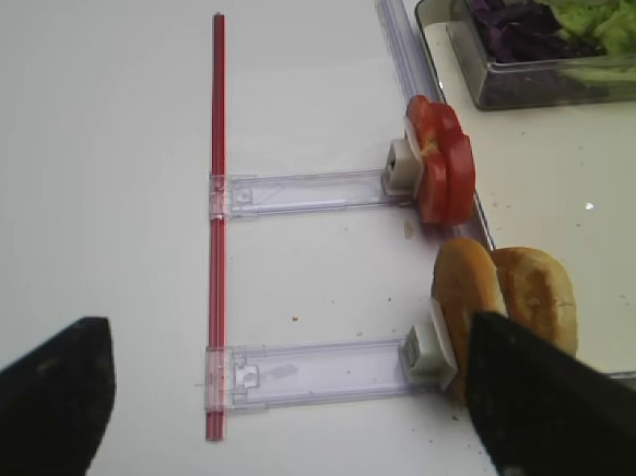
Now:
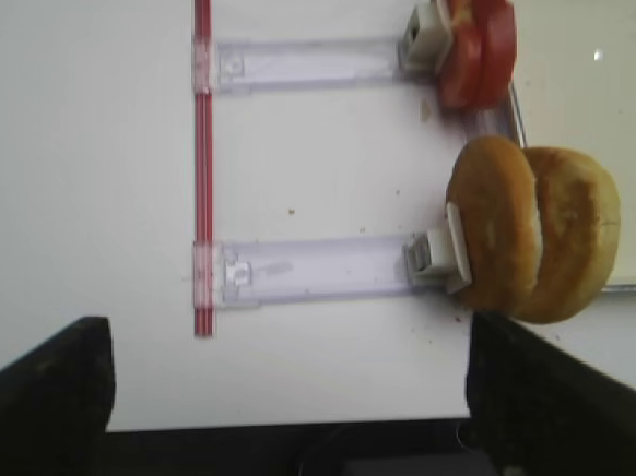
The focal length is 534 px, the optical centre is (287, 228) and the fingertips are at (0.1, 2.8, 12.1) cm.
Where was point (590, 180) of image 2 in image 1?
[545, 269]
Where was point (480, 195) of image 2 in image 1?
[454, 288]
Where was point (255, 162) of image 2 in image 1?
[262, 275]
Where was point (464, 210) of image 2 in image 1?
[444, 304]
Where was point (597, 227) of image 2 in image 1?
[555, 308]
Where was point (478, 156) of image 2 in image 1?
[449, 255]
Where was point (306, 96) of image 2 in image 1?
[305, 219]
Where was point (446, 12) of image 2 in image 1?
[416, 145]
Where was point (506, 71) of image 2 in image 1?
[469, 189]
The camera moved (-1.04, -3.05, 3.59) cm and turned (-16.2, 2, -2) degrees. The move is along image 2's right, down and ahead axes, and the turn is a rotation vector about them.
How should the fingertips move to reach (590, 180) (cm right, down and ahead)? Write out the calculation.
Match in image 1: (545, 269)
Lens distortion: small
Corrected for the turn = (545, 269) rotated by (16.2, -2, 2) degrees = (527, 126)
Shift in x = 527 - 590 = -63 px
Pixels from centre = 527 - 287 = 240 px
Depth = (focal length * move right - pixels from centre * move ahead) / shift = (534 * (-1.04) - 240 * 3.59) / (-63) = (-555.36 - 861.6) / (-63) = -1416.96 / (-63) = 22.5 cm
Right of the camera ~ 12.6 cm
Down from the camera ~ -2.0 cm
From the fingertips = (right, down, depth) - fingertips = (12.6, -2.0, 22.5) - (0.1, 2.8, 12.1) = (12.5, -4.8, 10.4) cm
Would the fingertips close on that exact spot? no
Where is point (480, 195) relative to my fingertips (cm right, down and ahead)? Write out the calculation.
Match in image 1: (454, 288)
Lens distortion: small
Corrected for the turn = (454, 288) rotated by (16.2, -2, 2) degrees = (435, 142)
Shift in y = 142 - 195 = -53 px
Pixels from centre = 142 - 228 = -86 px
Depth = (focal length * move down - pixels from centre * move ahead) / shift = (534 * (-3.05) - (-86) * 3.59) / (-53) = (-1628.7 - (-308.74)) / (-53) = -1319.96 / (-53) = 24.9 cm
Right of the camera = (x - centre x) * depth / focal length = (480 - 287) * 24.9 / 534 = 9.0 cm
Down from the camera = (y - centre y) * depth / focal length = (195 - 228) * 24.9 / 534 = -1.5 cm
From the fingertips = (right, down, depth) - fingertips = (9.0, -1.5, 24.9) - (0.1, 2.8, 12.1) = (8.9, -4.3, 12.8) cm
Would the fingertips close on that exact spot? no
